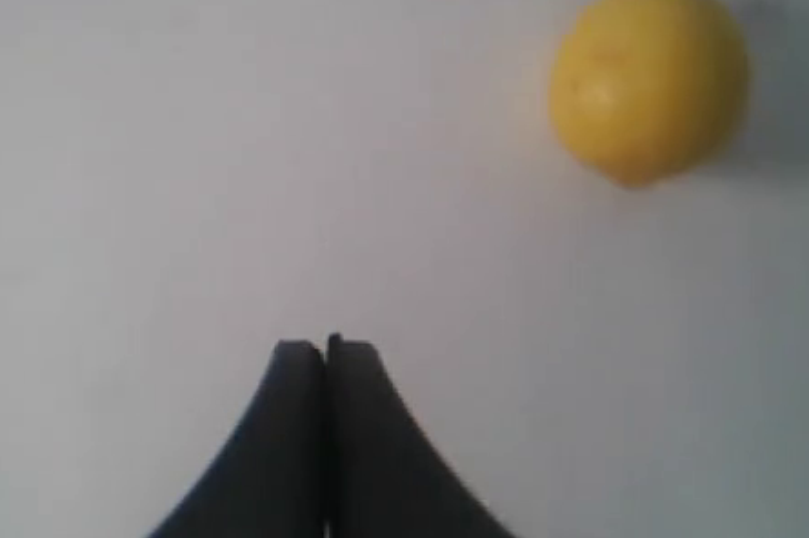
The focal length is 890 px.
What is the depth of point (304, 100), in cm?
30.3
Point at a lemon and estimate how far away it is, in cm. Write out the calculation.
Location: (648, 77)
Opposite edges: (570, 31), (735, 133)
Span in the image = √((735 − 570)² + (133 − 31)²) = 194 px
Real span ≈ 5.4 cm
Depth = focal length × real span / span in the image = 890 × 5.4 / 194 = 24.8 cm
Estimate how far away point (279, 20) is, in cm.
30.7
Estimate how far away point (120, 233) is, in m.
0.298
